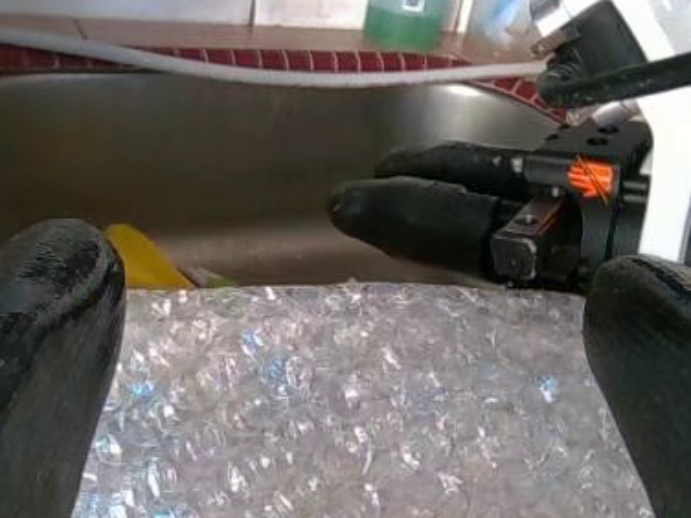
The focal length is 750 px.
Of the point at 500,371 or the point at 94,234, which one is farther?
the point at 500,371

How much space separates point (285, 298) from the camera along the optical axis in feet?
0.553

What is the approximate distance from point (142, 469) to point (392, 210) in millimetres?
133

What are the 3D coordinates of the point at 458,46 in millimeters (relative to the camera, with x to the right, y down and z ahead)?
(94, -178, 617)

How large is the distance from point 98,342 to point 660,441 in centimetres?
6.6

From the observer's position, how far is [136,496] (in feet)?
0.425

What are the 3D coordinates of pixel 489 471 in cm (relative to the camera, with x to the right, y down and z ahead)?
(3.0, 4.4, 15.6)

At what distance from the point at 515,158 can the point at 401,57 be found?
13.97 inches

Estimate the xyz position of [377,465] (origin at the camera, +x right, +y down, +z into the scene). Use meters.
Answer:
(0.006, 0.041, 0.149)

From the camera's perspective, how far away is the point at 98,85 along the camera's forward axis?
44.4cm

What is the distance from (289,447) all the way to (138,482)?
30 millimetres

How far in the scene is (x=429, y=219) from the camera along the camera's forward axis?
23.4 centimetres

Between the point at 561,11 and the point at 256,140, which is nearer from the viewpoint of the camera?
the point at 561,11

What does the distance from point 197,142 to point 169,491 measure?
38.7 centimetres

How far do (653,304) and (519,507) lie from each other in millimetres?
75

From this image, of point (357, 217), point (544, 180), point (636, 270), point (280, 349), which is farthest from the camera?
point (357, 217)

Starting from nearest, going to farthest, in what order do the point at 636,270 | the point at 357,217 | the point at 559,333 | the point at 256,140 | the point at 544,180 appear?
the point at 636,270, the point at 559,333, the point at 544,180, the point at 357,217, the point at 256,140

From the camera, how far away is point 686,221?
0.199 m

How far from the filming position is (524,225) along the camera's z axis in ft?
0.697

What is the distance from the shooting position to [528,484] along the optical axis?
15.7 cm

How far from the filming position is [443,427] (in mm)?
159

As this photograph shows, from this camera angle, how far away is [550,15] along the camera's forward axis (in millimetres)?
192

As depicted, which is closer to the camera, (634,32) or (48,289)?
(48,289)
